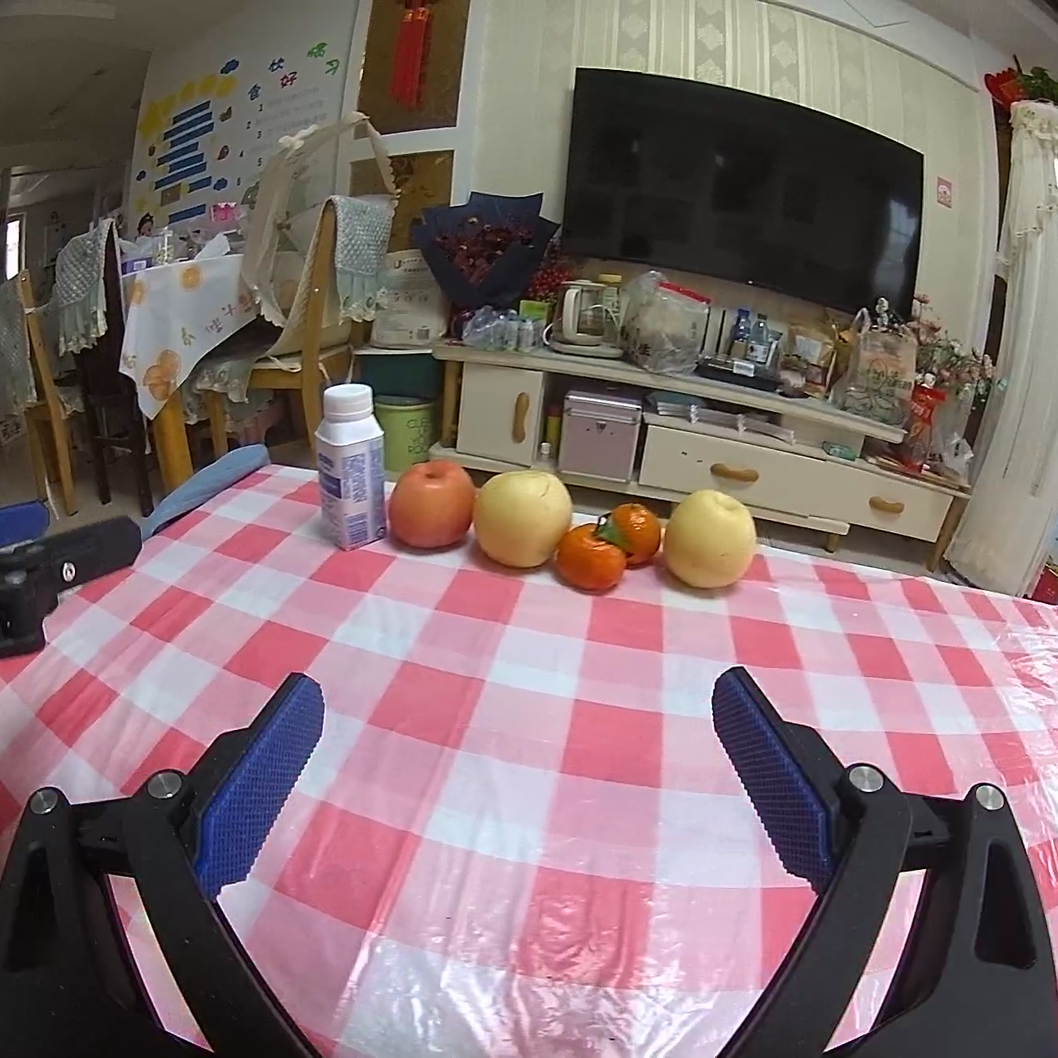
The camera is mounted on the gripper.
**Question:** Which side should I shove the white milk bottle at pixel <348, 439> from, left or right, so it slides out of the frame across the more distant side edge? Answer in JSON.
**Answer:** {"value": "left"}

**Question:** Would the white milk bottle at pixel <348, 439> sit on the left once the photo is rotated through 180 degrees? Answer in JSON.
**Answer:** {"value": "no"}

